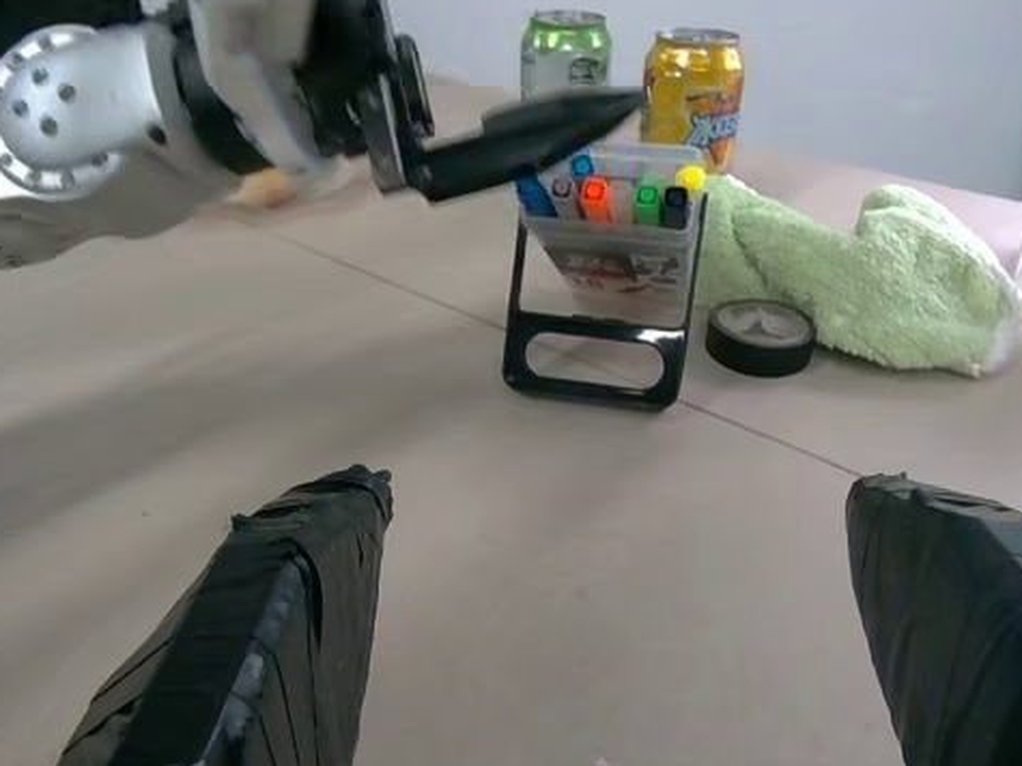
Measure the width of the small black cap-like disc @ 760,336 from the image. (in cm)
4.7 cm
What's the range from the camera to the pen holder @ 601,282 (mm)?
386 mm
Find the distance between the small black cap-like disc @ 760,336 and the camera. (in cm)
37.5 cm
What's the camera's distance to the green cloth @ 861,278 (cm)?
37.7 cm
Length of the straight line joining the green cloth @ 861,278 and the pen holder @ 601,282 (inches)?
4.6 in
